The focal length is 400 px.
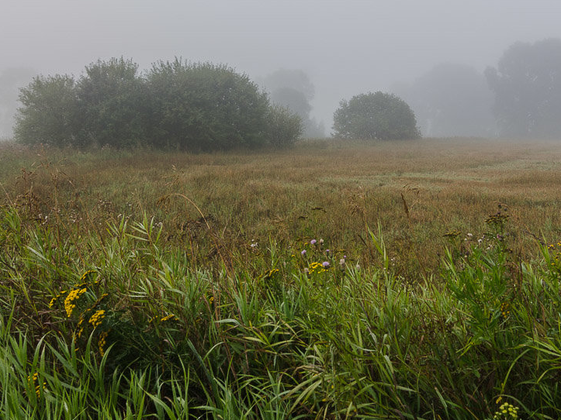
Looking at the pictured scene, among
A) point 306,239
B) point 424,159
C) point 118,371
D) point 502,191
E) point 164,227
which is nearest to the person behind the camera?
point 118,371

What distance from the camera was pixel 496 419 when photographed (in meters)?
1.41

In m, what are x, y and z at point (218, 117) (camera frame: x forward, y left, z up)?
(26.30, 3.61, 5.71)

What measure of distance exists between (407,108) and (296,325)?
47329 mm

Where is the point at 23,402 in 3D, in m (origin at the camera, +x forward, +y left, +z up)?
(2.12, 1.20, -0.93)

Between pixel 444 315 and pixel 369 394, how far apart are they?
677mm

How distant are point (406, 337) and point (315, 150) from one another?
1071 inches

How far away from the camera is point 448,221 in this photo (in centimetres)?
675

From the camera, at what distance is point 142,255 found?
3716 millimetres

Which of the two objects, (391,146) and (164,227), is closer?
(164,227)

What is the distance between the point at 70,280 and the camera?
3.18 m

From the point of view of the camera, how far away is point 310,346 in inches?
79.6

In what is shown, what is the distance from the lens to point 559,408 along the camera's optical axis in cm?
155

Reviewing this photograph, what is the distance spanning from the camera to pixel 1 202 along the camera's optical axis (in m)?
8.78

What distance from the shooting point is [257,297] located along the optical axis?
279 centimetres

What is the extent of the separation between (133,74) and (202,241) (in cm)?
2519

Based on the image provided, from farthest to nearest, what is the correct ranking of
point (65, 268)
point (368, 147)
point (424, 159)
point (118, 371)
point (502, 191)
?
point (368, 147) → point (424, 159) → point (502, 191) → point (65, 268) → point (118, 371)

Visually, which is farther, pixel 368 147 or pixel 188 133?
pixel 368 147

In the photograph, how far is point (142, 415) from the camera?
191 centimetres

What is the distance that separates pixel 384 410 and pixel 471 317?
2.18ft

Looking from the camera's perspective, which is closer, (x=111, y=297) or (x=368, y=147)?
(x=111, y=297)

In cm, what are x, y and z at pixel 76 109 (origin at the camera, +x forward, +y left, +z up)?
(2570, 1132, 567)

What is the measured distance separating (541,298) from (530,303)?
90mm
